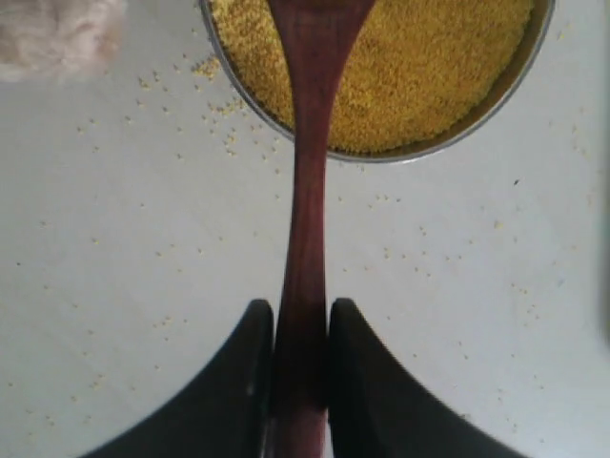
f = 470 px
Determine the displacement, expressed in the gripper frame, that brings the fingertips to the metal bowl at 509,80. (Unit: mm) A rough figure will do. Tell me briefly.
Roughly 88 mm right, 53 mm up and 102 mm forward.
Is the gap between the fingertips and the wooden spoon at 318,31 smaller than 180 mm? Answer yes or no.
Yes
